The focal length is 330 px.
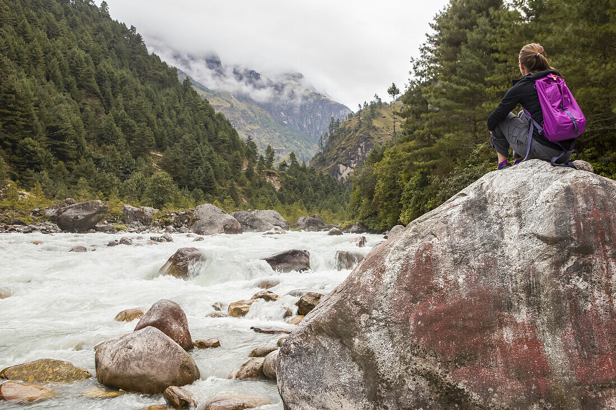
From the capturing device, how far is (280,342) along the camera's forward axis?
7785mm

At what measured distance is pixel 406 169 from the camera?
2667cm

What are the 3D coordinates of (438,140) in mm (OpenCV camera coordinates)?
(8383, -4164, 21219)

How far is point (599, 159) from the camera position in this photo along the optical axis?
1149 centimetres

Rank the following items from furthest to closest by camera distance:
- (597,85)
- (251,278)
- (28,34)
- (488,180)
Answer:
1. (28,34)
2. (251,278)
3. (597,85)
4. (488,180)

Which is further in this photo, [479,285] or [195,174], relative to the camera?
[195,174]

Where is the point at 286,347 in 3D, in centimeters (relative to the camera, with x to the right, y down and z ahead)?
(-25, 164, 379)

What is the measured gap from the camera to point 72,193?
45.2 meters

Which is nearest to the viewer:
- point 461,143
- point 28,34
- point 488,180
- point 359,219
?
point 488,180

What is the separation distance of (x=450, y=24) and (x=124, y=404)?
87.5 feet

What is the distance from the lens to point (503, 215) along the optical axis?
343 centimetres

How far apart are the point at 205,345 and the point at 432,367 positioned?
6.30m

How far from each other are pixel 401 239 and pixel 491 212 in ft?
3.18

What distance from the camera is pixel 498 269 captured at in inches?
127

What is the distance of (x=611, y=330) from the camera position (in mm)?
2842

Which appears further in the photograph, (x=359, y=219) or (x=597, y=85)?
(x=359, y=219)

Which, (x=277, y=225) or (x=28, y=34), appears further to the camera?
(x=28, y=34)

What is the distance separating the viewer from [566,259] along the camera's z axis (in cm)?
303

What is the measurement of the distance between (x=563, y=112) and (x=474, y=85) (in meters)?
16.4

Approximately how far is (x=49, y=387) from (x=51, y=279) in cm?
1014

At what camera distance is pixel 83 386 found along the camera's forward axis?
5961 millimetres

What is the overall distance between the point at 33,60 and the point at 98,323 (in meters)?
86.1

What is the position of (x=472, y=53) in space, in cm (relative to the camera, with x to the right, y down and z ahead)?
(930, -855, 1872)
